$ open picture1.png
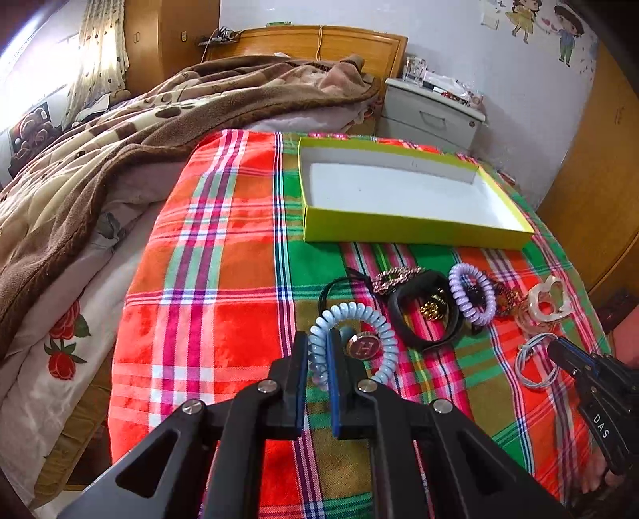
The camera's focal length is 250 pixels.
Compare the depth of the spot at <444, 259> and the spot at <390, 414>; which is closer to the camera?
The spot at <390, 414>
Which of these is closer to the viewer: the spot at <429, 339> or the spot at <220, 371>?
The spot at <220, 371>
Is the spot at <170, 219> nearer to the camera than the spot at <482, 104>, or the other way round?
The spot at <170, 219>
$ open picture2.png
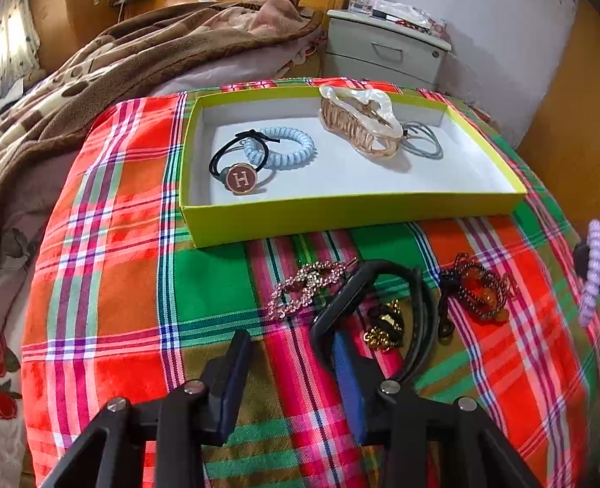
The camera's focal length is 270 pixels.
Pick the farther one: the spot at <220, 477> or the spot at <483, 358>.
The spot at <483, 358>
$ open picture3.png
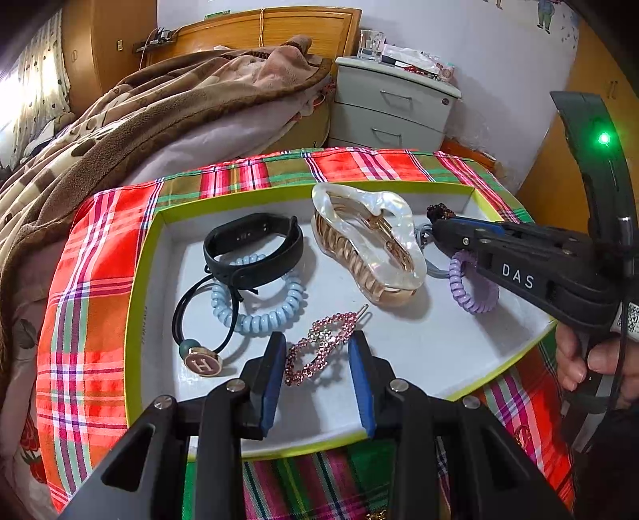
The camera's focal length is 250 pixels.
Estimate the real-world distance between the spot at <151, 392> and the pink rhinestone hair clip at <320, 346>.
3.7 inches
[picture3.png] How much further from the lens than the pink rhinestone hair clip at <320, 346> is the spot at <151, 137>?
6.5 inches
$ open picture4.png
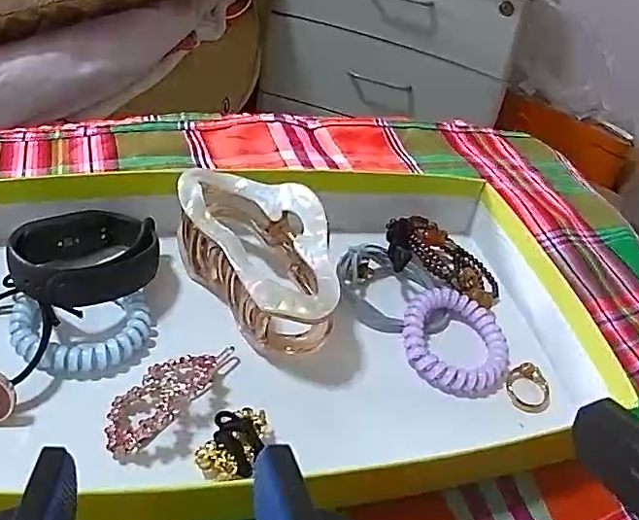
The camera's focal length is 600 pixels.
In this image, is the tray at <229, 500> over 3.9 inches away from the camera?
Yes
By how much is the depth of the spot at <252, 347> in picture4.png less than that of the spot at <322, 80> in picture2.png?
3.1 inches
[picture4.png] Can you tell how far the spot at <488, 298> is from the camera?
10.8 inches
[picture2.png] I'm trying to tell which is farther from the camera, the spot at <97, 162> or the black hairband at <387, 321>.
The spot at <97, 162>
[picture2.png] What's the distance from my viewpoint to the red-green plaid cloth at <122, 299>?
4.8 inches
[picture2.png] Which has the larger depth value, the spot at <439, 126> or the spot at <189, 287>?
The spot at <439, 126>
